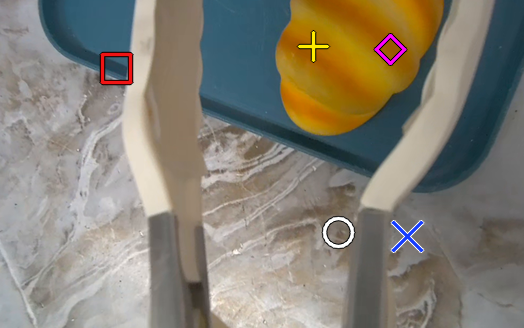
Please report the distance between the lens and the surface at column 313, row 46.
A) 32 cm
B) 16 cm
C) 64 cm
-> B) 16 cm
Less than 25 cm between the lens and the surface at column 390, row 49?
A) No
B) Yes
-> B) Yes
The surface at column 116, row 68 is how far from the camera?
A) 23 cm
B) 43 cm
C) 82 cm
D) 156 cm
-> A) 23 cm
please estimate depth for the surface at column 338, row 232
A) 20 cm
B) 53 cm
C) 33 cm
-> A) 20 cm
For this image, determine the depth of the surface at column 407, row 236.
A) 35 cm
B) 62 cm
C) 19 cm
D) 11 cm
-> C) 19 cm
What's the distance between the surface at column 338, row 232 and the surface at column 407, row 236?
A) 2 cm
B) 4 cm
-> B) 4 cm
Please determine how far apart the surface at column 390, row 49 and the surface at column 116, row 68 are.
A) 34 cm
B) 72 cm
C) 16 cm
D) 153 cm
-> C) 16 cm
